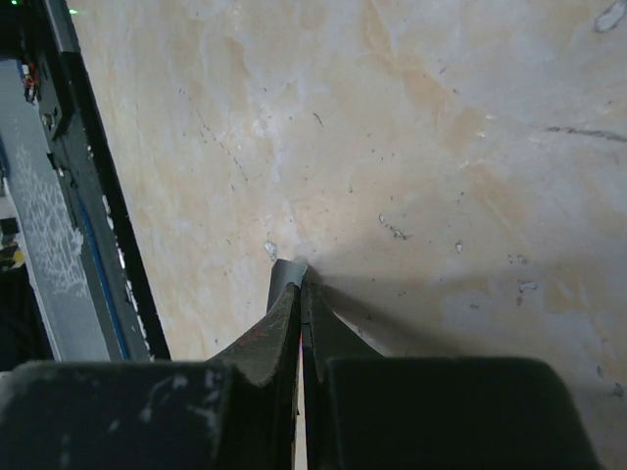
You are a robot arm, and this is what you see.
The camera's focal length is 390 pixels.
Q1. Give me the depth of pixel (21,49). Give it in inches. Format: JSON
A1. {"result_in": 13.0}

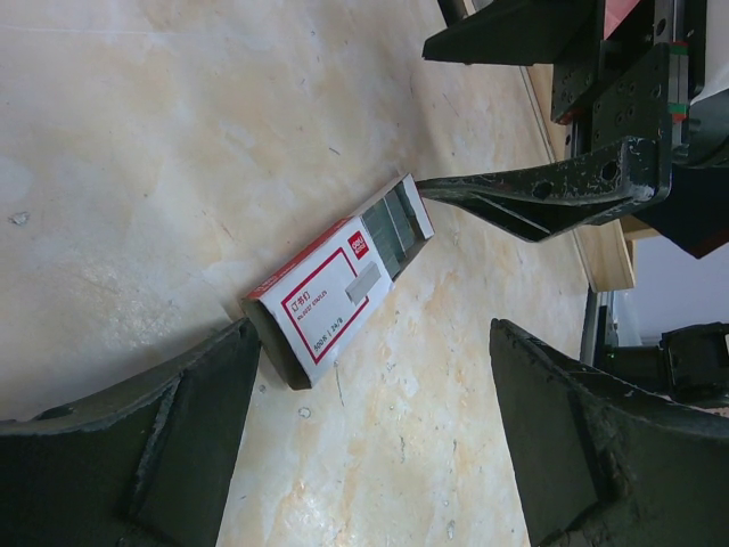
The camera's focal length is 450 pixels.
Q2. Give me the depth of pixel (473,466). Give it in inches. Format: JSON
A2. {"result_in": 10.6}

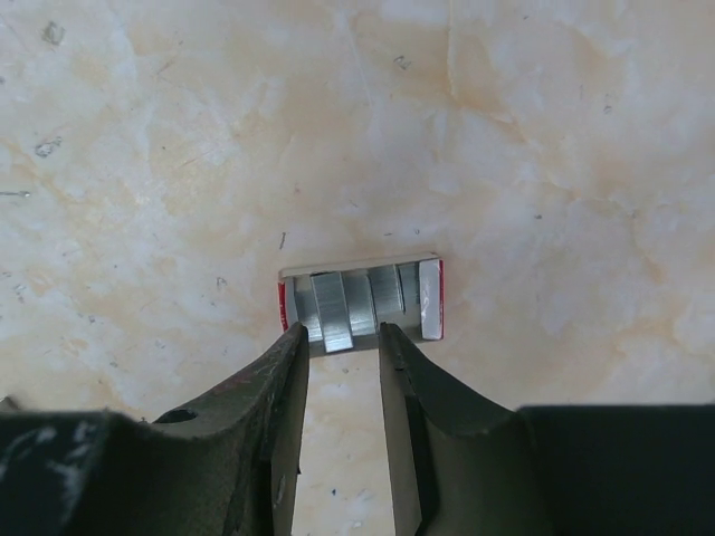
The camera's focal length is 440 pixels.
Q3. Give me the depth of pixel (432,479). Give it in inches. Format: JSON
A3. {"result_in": 2.5}

